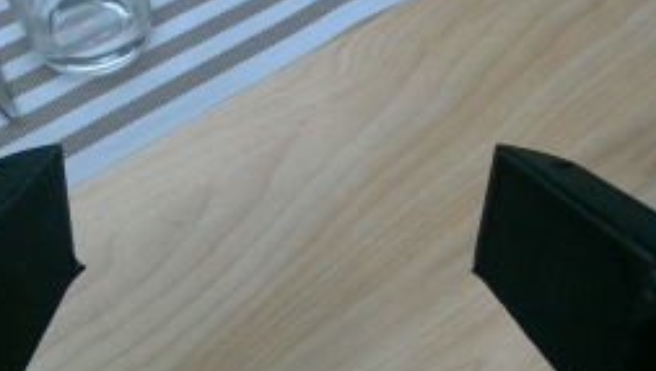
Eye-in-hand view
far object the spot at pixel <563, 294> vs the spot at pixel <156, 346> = The spot at pixel <156, 346>.
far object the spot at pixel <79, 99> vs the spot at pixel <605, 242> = The spot at pixel <79, 99>.
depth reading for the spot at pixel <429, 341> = 24.3 cm.
